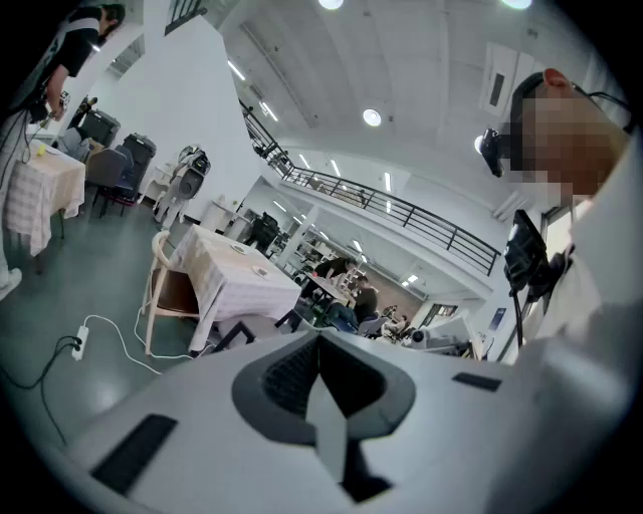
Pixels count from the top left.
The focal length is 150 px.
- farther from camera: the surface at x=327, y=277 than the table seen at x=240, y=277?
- yes
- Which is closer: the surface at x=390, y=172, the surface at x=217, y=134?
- the surface at x=217, y=134
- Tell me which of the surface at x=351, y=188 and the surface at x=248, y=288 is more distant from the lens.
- the surface at x=351, y=188
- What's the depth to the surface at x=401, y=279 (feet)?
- roughly 20.2 feet
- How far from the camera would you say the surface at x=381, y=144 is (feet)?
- roughly 13.9 feet
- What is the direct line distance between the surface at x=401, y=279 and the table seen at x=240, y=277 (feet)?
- roughly 22.4 feet
